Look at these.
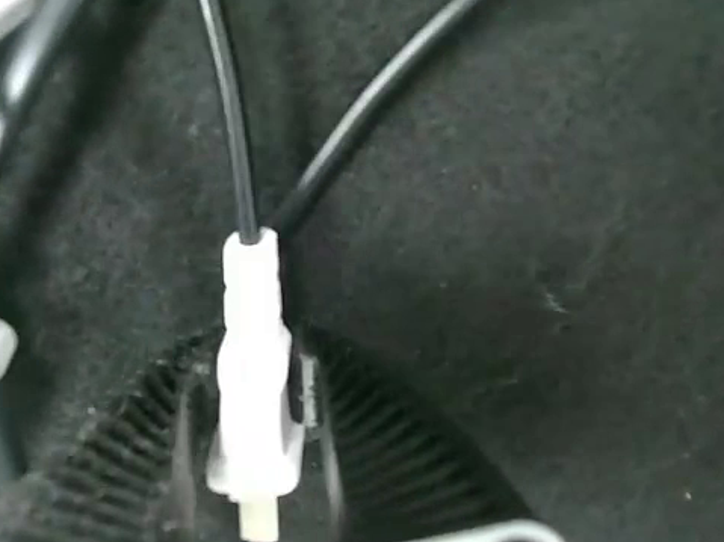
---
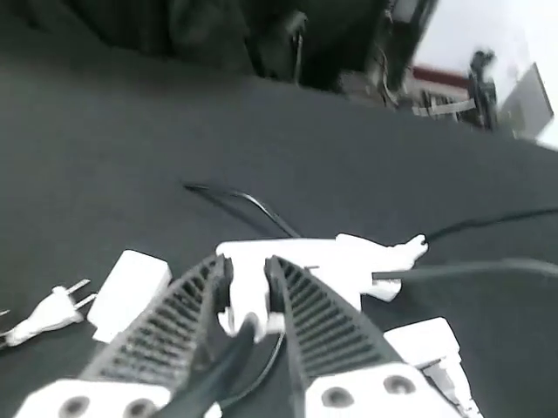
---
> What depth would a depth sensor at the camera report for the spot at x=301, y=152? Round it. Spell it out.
thirty-four centimetres
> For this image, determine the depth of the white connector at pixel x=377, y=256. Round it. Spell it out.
twenty-six centimetres
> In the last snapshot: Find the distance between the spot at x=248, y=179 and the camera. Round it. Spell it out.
thirty-two centimetres
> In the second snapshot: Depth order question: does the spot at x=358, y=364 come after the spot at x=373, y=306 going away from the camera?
no
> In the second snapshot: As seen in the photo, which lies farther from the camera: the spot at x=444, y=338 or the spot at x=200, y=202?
the spot at x=200, y=202
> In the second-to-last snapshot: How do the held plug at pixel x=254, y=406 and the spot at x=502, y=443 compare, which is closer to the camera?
the held plug at pixel x=254, y=406
